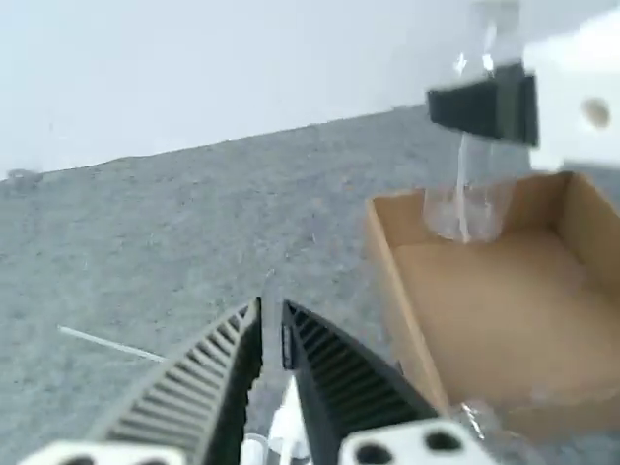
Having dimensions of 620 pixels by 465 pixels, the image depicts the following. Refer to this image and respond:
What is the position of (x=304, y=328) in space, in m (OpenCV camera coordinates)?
(-0.002, 0.025, 0.116)

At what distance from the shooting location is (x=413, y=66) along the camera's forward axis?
0.584 meters

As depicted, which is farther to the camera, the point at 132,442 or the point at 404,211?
the point at 404,211

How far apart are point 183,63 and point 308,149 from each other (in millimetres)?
179

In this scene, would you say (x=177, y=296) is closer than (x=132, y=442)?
No

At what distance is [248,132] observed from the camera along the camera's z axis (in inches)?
23.80

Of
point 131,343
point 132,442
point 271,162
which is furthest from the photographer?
point 271,162

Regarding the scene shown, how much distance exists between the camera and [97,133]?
0.570 meters

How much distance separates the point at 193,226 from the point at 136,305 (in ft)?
0.339

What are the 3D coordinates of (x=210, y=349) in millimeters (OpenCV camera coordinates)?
(-23, 26, 100)

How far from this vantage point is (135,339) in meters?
0.374

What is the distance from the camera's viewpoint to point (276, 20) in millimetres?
522

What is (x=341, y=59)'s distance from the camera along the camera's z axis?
0.565 meters

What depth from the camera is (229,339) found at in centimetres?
10.5

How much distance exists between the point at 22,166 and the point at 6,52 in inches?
5.93

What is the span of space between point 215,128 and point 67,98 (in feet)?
0.576

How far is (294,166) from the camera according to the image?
1.707 ft

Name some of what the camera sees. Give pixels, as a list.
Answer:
- box (489,312)
